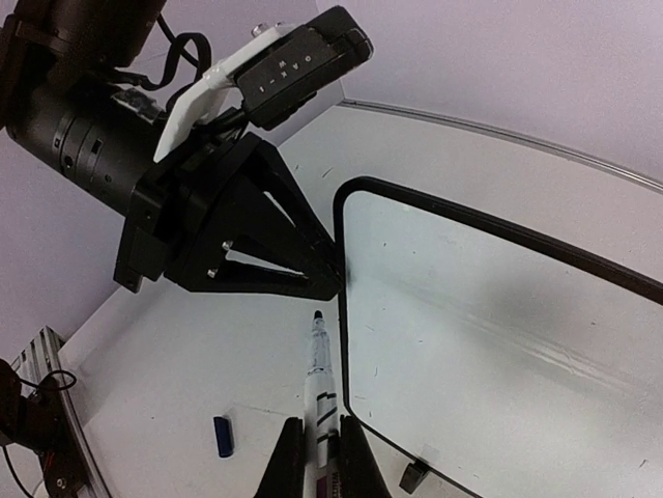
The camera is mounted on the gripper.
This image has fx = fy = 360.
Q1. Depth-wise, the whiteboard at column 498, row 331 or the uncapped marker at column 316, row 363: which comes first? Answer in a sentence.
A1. Checking the whiteboard at column 498, row 331 against the uncapped marker at column 316, row 363, the one with less depth is the uncapped marker.

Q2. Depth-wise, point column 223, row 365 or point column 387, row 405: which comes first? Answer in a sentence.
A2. Checking point column 223, row 365 against point column 387, row 405, the one with less depth is point column 387, row 405.

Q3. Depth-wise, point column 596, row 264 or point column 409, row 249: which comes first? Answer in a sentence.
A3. Checking point column 596, row 264 against point column 409, row 249, the one with less depth is point column 596, row 264.

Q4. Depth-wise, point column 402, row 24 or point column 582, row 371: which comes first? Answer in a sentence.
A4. Checking point column 402, row 24 against point column 582, row 371, the one with less depth is point column 582, row 371.

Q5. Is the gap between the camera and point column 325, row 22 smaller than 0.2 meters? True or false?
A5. true

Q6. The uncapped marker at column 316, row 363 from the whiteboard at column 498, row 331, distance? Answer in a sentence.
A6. The estimated distance from the whiteboard at column 498, row 331 to the uncapped marker at column 316, row 363 is 0.079 meters.

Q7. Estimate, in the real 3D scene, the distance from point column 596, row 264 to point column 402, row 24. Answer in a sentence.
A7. Point column 402, row 24 lies at a distance from point column 596, row 264 of about 0.576 meters.

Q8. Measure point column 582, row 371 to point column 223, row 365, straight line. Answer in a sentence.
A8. A straight line from point column 582, row 371 to point column 223, row 365 would be 0.343 meters long.

